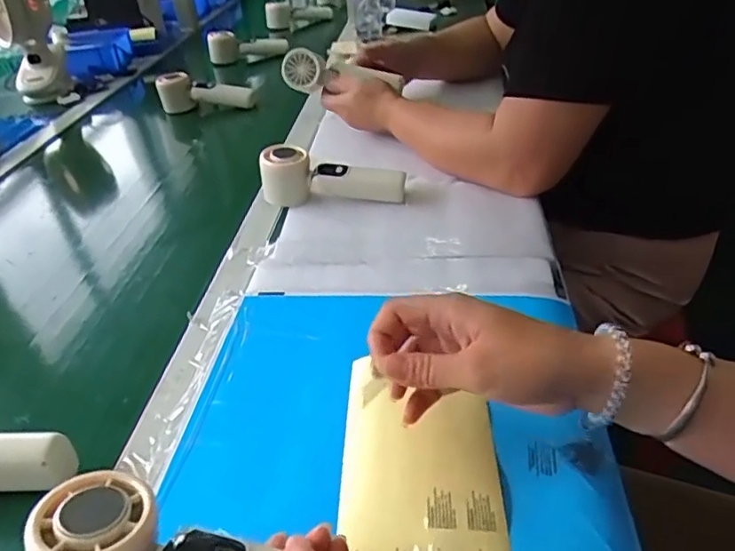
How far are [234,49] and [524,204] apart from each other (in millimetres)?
866

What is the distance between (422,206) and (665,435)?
389 mm

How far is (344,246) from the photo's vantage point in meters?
0.601

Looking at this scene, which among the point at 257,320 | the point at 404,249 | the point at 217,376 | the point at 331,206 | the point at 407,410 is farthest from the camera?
the point at 331,206

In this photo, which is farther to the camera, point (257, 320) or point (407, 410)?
point (257, 320)

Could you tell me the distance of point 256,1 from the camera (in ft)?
7.765

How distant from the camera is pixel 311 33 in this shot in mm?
1473

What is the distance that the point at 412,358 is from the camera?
1.097 feet

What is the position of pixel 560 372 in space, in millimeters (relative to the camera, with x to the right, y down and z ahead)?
(103, 52, 313)

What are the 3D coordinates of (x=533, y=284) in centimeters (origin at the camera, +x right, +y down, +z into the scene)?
(15.0, 0.8, 52.7)

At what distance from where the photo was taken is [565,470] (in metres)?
0.366

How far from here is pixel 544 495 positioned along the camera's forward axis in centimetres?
35.5

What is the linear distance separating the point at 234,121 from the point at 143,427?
0.734 metres

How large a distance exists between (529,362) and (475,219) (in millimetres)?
333

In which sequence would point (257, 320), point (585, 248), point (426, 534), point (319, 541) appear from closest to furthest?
1. point (319, 541)
2. point (426, 534)
3. point (257, 320)
4. point (585, 248)

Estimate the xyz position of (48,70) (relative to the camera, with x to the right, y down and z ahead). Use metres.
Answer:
(-0.635, -0.407, 1.164)

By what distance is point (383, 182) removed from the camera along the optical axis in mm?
662

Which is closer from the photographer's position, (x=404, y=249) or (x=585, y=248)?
(x=404, y=249)

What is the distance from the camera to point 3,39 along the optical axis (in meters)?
1.123

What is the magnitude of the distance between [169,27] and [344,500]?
1520 mm

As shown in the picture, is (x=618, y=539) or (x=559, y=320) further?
(x=559, y=320)

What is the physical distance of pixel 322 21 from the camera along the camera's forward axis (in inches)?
60.52

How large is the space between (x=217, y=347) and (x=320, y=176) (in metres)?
0.250
